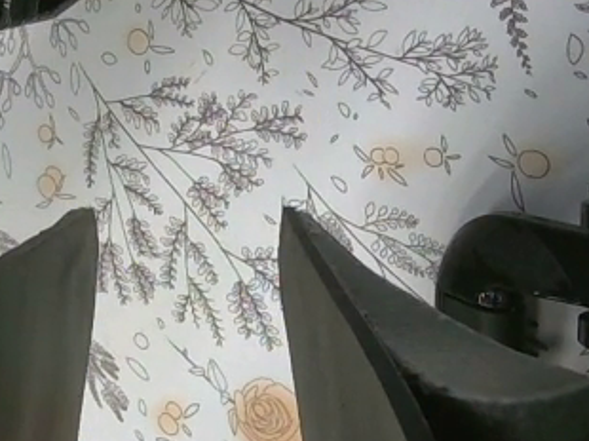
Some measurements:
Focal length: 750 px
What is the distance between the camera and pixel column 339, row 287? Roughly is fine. approx. 103 millimetres
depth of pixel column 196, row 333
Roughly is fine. approx. 270 millimetres
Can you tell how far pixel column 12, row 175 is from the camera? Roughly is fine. approx. 285 millimetres
